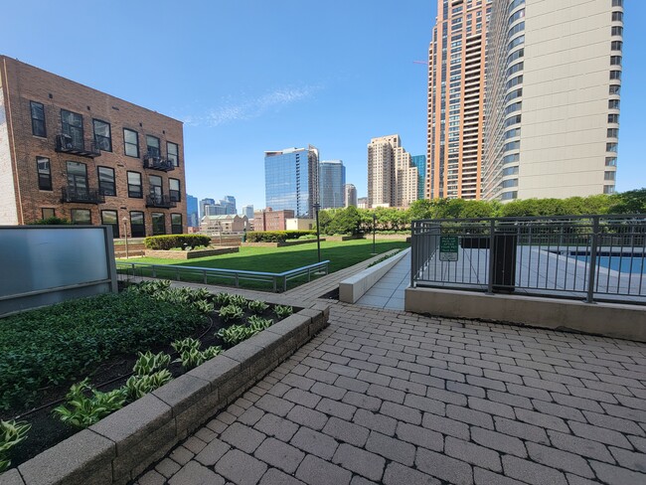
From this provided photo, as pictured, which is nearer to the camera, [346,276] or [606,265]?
[606,265]

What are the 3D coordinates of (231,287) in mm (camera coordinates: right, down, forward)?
(-2575, 1267, 7691)

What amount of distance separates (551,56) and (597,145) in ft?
60.8

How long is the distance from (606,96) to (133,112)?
70477 millimetres

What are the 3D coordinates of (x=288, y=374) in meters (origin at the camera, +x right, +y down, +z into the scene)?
(-0.41, 1.58, 3.29)

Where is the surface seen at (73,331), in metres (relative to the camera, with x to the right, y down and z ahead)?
(-3.33, 1.18, 3.66)

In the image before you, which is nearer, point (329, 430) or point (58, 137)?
point (329, 430)

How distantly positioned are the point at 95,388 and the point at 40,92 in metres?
25.1

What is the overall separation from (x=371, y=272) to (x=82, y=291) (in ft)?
22.8

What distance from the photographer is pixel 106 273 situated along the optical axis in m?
6.78

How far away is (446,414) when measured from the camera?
2494 millimetres

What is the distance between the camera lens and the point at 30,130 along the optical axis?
17672 millimetres

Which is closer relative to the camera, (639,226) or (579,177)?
(639,226)

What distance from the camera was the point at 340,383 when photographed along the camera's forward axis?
120 inches

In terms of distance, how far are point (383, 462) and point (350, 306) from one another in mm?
3883

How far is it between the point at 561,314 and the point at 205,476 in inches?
202

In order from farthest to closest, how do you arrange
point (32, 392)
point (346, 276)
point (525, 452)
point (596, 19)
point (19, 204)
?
point (596, 19) > point (19, 204) > point (346, 276) > point (32, 392) > point (525, 452)

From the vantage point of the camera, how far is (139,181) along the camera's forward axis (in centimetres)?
2392

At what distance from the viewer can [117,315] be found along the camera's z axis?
4.34 meters

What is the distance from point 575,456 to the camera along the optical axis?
202 cm

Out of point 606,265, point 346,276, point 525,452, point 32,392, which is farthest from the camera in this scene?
point 346,276

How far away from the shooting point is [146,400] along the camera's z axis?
2277mm

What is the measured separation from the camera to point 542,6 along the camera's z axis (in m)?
51.1
